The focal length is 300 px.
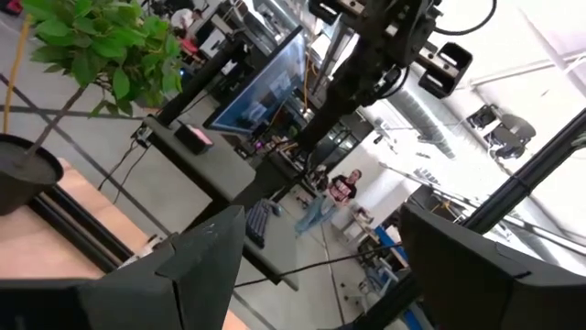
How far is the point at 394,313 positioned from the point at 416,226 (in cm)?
58.4

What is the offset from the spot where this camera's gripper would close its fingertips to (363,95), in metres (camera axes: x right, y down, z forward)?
(0.090, -0.126, 0.329)

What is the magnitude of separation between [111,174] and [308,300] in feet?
7.726

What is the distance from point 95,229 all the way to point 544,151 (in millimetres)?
899

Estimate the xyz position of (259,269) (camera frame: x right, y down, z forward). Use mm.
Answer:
(-124, 354, 1028)

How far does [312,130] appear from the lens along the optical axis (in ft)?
1.906

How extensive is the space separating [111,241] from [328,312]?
130.38 inches

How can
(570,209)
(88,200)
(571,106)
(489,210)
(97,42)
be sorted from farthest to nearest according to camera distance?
(570,209) → (571,106) → (88,200) → (489,210) → (97,42)

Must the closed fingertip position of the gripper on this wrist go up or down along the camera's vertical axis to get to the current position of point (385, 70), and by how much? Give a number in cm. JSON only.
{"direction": "up", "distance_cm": 13.0}

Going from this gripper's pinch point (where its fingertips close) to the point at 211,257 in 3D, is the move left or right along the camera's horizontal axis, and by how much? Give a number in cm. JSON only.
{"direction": "left", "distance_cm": 3.1}

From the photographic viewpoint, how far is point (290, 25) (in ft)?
14.873

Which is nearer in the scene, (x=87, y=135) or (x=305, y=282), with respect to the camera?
(x=87, y=135)

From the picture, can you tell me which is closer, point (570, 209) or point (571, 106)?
point (571, 106)

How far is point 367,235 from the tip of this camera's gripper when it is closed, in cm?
570.6

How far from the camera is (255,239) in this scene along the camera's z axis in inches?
40.91

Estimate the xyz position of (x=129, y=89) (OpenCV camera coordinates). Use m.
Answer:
(-0.261, -0.124, 0.464)

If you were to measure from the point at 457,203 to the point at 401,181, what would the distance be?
3.115 feet

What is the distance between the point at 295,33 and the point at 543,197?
13.057 feet

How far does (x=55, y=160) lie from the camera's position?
1.810 feet

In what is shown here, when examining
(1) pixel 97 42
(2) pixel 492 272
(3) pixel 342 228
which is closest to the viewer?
(2) pixel 492 272

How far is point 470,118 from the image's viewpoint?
12.076ft

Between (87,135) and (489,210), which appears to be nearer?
(489,210)

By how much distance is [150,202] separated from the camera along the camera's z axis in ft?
8.295

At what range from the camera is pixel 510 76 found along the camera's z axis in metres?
2.956

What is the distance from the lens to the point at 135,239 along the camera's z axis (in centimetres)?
70.1

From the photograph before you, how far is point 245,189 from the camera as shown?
24.78 inches

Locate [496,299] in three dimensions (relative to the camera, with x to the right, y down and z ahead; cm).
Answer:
(4.2, 2.8, 6.2)
